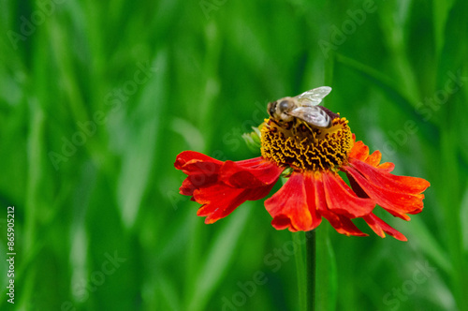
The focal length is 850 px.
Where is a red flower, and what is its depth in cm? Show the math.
Position in the image: (304, 180)
Edge pixels: (175, 165), (426, 187)
Size in pixels = √((426 - 175)² + (187 - 165)²) = 252 px
Actual size ≈ 5.5 cm
Distance = focal length · actual size / size in pixels = 850 · 5.5 / 252 = 18.6 cm
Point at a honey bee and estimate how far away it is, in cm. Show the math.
Position in the image: (302, 108)
Edge pixels: (268, 111), (322, 107)
Size in pixels = √((322 - 268)² + (111 - 107)²) = 54 px
Actual size ≈ 1.2 cm
Distance = focal length · actual size / size in pixels = 850 · 1.2 / 54 = 18.9 cm
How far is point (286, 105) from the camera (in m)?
0.19
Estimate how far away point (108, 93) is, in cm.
27.2
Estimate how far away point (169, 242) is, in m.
0.26
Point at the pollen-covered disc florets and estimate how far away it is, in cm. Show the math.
Position in the image: (307, 144)
Edge pixels: (261, 142), (352, 145)
Size in pixels = √((352 - 261)² + (145 - 142)²) = 91 px
Actual size ≈ 2.0 cm
Distance = focal length · actual size / size in pixels = 850 · 2.0 / 91 = 18.7 cm
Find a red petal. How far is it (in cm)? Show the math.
Position in the image: (225, 182)
Edge pixels: (182, 183), (277, 179)
Size in pixels = √((277 - 182)² + (183 - 179)²) = 95 px
Actual size ≈ 2.0 cm
Distance = focal length · actual size / size in pixels = 850 · 2.0 / 95 = 17.9 cm
